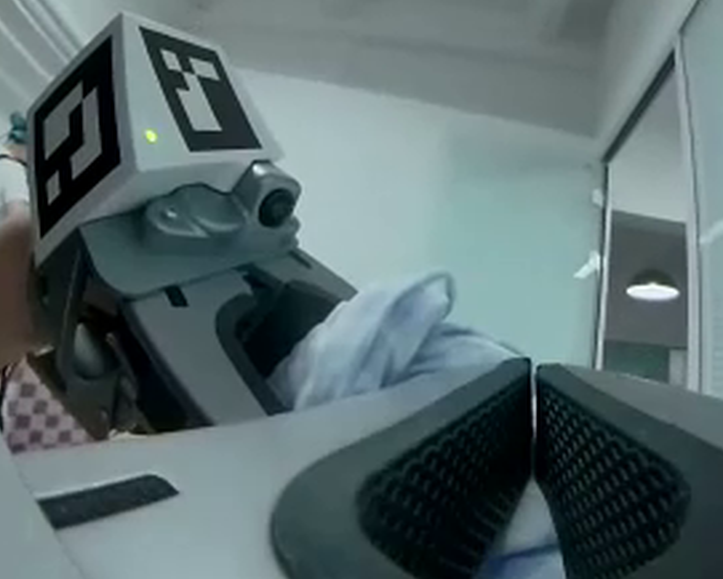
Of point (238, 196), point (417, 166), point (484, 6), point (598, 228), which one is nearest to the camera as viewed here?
point (238, 196)

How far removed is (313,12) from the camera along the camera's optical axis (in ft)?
8.316

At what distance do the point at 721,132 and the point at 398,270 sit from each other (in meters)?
1.435

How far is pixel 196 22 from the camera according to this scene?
278.0 centimetres

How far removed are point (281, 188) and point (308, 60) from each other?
2.657 metres

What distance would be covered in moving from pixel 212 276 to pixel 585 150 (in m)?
2.074

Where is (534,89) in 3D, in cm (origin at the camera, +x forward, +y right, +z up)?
(200.6, 96.2, 115.5)

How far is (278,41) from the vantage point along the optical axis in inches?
99.73

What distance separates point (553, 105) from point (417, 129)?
826mm

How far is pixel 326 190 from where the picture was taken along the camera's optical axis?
2081 millimetres

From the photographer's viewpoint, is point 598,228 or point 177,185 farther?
point 598,228

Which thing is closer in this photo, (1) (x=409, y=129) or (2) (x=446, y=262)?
(2) (x=446, y=262)

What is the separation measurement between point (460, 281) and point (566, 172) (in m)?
0.769

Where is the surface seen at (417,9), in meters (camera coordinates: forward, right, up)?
(2.329, 0.250, 1.865)

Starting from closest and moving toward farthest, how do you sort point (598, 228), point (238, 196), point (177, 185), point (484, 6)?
point (177, 185) < point (238, 196) < point (598, 228) < point (484, 6)

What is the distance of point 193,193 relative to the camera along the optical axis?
160mm

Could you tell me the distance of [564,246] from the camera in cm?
169.0

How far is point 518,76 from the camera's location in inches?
80.72

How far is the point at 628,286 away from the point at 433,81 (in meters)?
1.622

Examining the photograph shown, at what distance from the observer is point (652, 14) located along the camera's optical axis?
3.486ft

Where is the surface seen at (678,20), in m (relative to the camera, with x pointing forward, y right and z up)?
(0.810, 0.978, 0.843)

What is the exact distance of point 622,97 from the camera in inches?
54.50
